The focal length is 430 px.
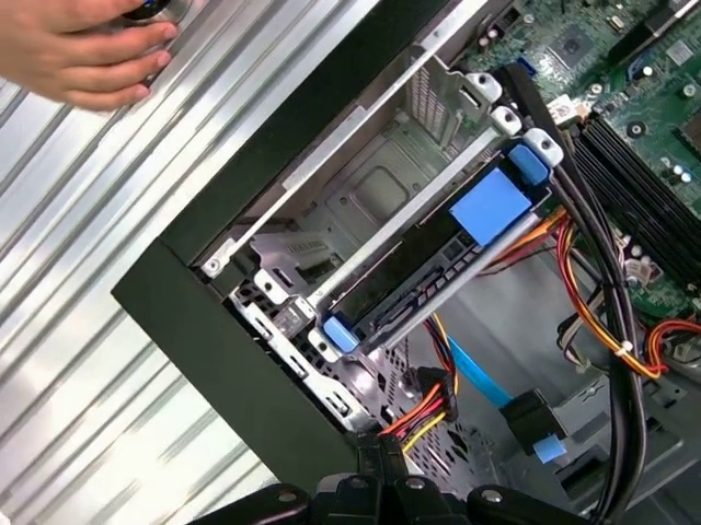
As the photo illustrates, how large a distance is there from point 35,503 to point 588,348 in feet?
1.689

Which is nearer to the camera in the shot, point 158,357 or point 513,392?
point 513,392

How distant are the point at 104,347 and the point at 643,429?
0.405m

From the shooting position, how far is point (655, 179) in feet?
0.943

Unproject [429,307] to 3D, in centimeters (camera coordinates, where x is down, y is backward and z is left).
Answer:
(1.8, -19.2, -3.5)

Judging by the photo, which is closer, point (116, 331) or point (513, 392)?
point (513, 392)

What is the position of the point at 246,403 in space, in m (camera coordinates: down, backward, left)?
(0.058, -0.183, 0.044)

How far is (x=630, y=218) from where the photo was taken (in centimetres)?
29.2

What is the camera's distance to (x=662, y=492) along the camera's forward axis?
263 mm

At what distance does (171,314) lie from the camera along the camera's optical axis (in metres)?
0.184

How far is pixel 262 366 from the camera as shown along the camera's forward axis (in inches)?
7.13

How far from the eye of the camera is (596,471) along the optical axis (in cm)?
31.1

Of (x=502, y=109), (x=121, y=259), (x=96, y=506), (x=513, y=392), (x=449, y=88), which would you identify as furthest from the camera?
(x=96, y=506)

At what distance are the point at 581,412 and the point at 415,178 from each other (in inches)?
7.69

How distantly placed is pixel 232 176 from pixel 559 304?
0.872 ft

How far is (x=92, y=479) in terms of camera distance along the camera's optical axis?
40.0 centimetres

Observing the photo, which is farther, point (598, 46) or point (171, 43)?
point (171, 43)

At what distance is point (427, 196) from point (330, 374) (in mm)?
95

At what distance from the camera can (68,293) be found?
1.261ft

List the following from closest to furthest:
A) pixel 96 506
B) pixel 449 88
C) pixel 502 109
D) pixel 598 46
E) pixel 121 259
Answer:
pixel 502 109, pixel 449 88, pixel 598 46, pixel 121 259, pixel 96 506

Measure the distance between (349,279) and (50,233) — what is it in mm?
327

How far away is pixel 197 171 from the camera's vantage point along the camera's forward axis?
35.4cm

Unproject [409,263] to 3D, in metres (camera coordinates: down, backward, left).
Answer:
(-0.002, -0.187, -0.025)
